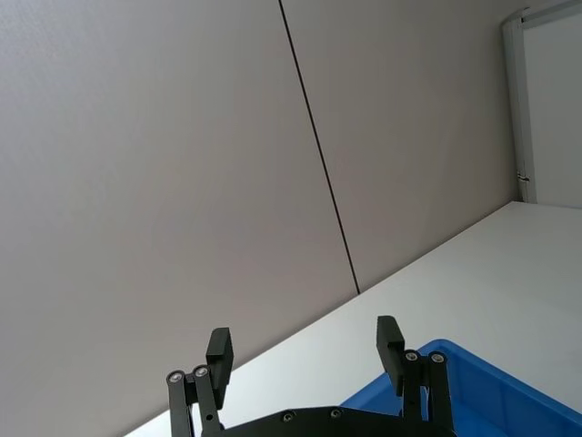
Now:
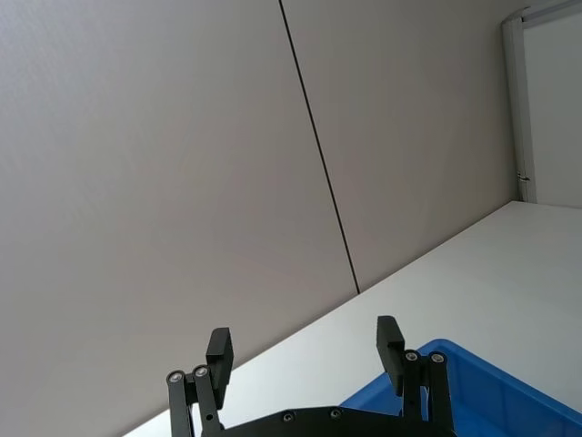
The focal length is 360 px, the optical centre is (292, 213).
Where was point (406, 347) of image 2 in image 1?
[406, 347]
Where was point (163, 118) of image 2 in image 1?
[163, 119]
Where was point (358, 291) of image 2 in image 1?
[358, 292]
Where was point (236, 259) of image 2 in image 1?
[237, 259]
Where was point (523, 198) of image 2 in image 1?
[523, 199]
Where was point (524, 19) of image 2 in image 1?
[523, 20]
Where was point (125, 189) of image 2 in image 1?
[126, 190]
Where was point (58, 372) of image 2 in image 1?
[59, 373]
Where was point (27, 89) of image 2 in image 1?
[28, 90]
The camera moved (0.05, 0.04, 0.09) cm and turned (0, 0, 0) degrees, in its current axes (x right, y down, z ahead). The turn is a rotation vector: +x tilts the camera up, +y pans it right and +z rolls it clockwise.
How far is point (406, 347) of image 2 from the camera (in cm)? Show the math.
Match in image 1: (406, 347)
Lens distortion: small
Corrected for the turn = (406, 347) rotated by (0, 0, 0) degrees = (406, 347)
Disparity in x = 406 − 406 = 0 px, too small to triangulate
Depth ≈ 45.8 cm
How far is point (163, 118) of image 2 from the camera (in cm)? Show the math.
Match in image 1: (163, 119)
Lens distortion: small
Corrected for the turn = (163, 119) rotated by (0, 0, 0) degrees = (163, 119)
Disparity in y = 119 − 118 = 1 px, too small to triangulate
Depth ≈ 42.6 cm
